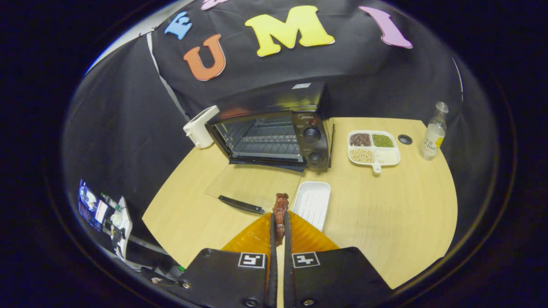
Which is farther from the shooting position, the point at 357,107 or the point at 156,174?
the point at 156,174

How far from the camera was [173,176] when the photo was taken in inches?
23.39

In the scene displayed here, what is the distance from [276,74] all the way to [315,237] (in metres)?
0.697

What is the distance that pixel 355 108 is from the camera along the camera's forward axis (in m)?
0.579

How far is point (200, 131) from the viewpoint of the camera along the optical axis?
0.639m

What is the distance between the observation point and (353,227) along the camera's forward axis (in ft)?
0.750

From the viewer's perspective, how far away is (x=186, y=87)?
75.0 cm

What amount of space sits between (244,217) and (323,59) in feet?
2.348

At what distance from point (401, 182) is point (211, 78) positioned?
0.983 m

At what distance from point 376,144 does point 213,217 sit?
1.794 ft

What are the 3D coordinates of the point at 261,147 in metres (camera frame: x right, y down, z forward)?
(-0.041, -0.023, 0.474)

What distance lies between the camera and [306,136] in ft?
0.951

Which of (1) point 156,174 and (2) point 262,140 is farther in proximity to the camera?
(1) point 156,174

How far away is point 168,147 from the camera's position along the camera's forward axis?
93.2 cm

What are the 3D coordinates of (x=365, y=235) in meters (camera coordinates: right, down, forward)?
(0.180, 0.187, 0.203)

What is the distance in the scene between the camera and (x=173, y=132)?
3.112 feet

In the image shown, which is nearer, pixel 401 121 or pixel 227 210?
pixel 227 210
